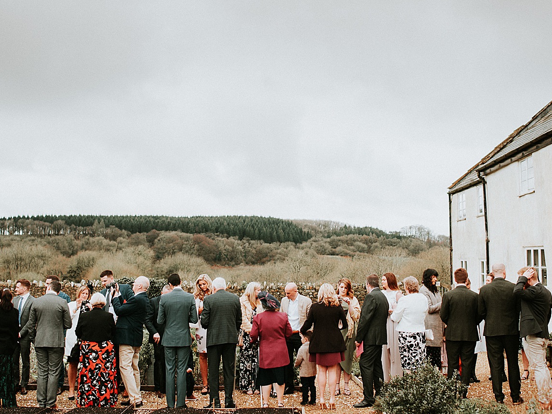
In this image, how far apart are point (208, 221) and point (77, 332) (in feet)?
211

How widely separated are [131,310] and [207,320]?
126 centimetres

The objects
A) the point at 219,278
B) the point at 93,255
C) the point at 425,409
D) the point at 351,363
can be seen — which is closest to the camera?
the point at 425,409

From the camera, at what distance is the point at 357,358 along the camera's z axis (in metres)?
11.7

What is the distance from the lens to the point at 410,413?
22.1 ft

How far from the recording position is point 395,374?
8.43m

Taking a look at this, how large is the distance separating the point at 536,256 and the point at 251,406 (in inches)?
380

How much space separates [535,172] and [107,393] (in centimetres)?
1217

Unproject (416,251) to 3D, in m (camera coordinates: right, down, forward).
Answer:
(13.39, 4.29, 47.81)

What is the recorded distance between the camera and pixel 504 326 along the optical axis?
25.5 ft

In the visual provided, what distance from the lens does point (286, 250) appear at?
57326 millimetres

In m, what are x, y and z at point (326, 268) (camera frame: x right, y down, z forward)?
(3.63, 4.39, 35.84)

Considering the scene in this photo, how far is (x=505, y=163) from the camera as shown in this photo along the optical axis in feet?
52.0

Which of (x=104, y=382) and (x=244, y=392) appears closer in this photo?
(x=104, y=382)

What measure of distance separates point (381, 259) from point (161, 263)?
18025 mm

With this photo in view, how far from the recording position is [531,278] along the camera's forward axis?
25.7ft

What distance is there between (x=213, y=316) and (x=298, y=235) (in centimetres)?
6096

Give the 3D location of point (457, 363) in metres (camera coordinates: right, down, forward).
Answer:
(3.00, 2.59, 8.32)

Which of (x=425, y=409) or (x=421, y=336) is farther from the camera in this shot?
(x=421, y=336)

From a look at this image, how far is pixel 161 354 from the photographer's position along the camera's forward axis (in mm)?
8906

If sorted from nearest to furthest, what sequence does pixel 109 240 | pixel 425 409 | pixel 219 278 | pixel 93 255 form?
pixel 425 409 → pixel 219 278 → pixel 93 255 → pixel 109 240

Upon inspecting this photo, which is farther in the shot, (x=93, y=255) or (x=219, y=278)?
(x=93, y=255)

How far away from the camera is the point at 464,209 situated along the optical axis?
66.5 ft
